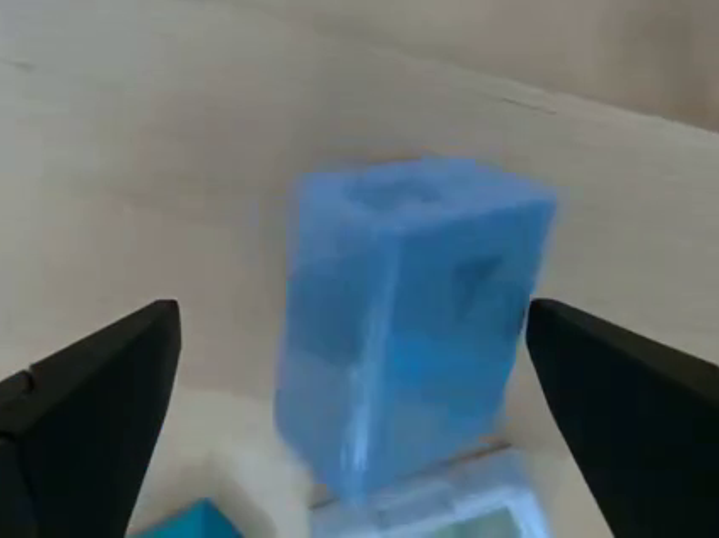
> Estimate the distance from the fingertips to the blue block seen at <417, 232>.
Close to 2.9 cm.
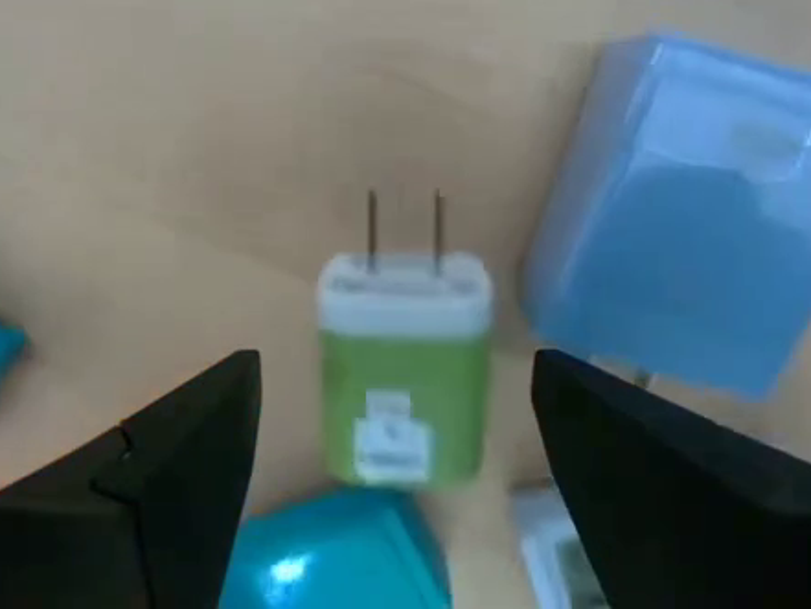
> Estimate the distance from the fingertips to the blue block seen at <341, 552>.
Close to 5.8 cm.
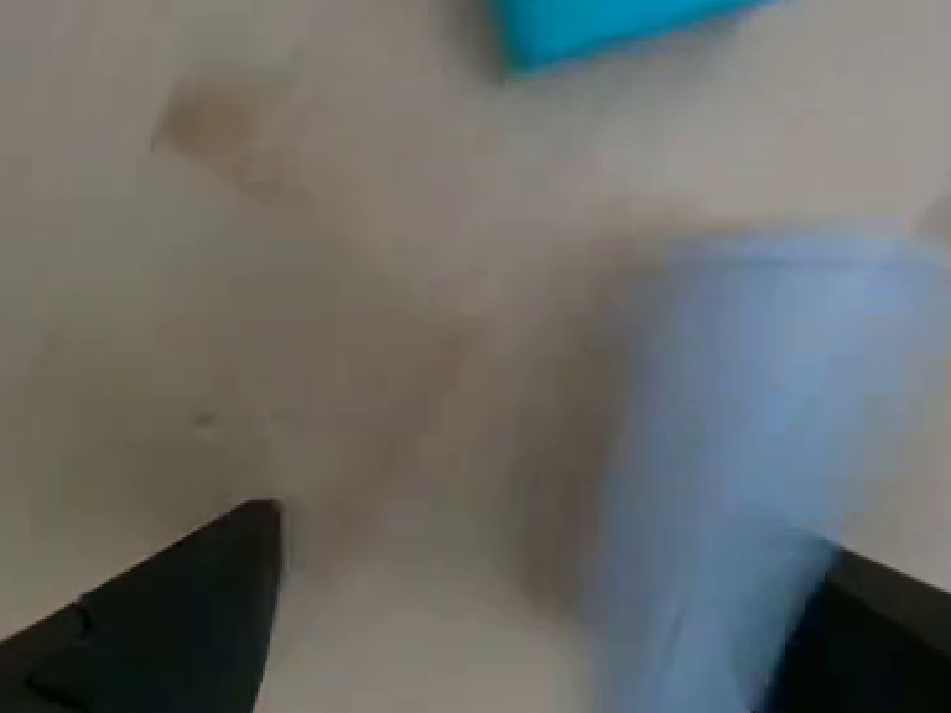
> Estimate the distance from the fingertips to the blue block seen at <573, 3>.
Close to 6.5 cm.
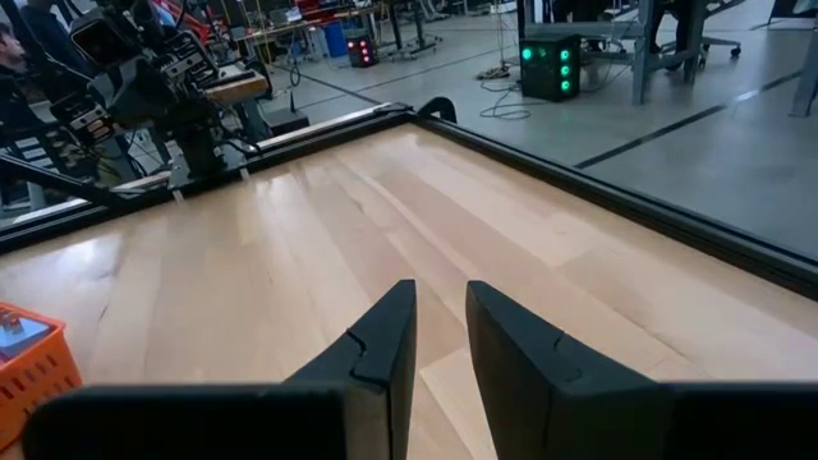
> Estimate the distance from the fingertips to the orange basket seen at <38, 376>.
Close to 34.0 cm.
